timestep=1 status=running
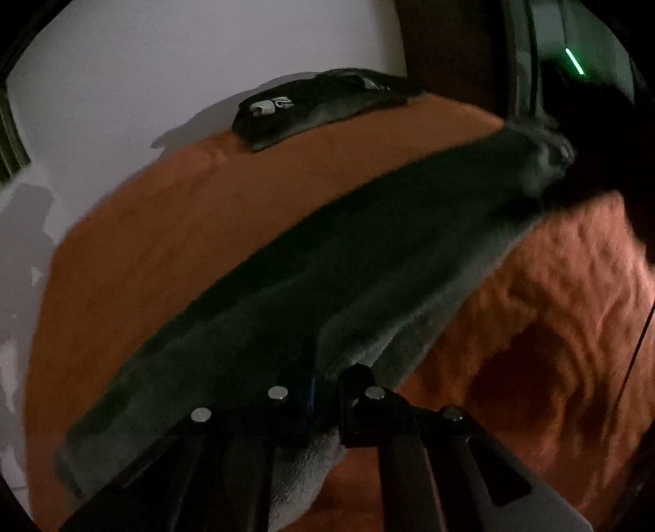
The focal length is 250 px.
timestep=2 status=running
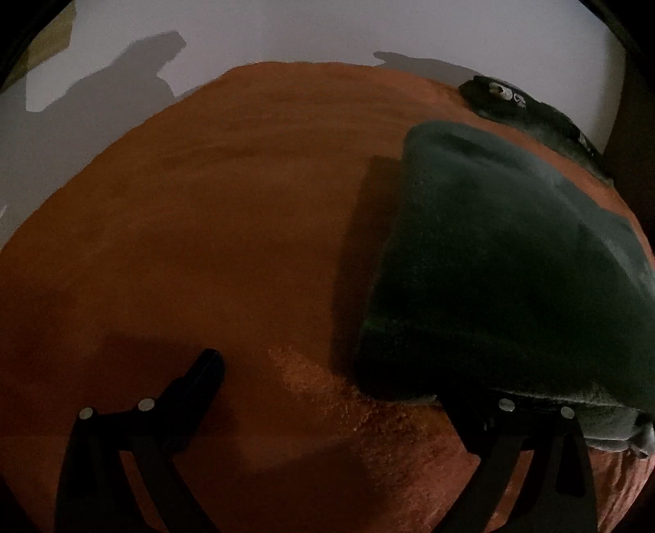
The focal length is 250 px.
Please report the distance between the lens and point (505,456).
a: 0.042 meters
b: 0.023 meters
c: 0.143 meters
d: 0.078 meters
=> a
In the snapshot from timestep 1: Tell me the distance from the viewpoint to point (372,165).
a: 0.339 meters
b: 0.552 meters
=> a
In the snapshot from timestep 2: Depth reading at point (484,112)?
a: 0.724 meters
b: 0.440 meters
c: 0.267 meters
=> b
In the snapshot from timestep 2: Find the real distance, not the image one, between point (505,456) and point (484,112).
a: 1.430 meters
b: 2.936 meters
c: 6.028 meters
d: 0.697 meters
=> d
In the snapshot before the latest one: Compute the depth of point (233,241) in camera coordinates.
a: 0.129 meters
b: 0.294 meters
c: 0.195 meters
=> b
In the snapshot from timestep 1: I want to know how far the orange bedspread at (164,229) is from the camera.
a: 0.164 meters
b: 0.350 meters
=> b
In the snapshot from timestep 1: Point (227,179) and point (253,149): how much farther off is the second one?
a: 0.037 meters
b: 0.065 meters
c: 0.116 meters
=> b
